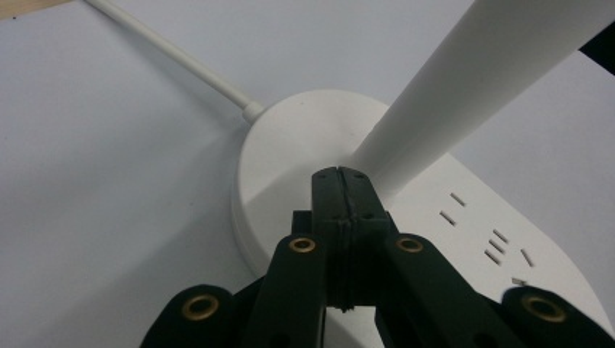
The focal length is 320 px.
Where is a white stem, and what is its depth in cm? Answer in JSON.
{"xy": [514, 36], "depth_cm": 6.0}
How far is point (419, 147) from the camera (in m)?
0.091
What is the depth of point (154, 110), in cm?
14.9
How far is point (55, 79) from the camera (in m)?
0.142
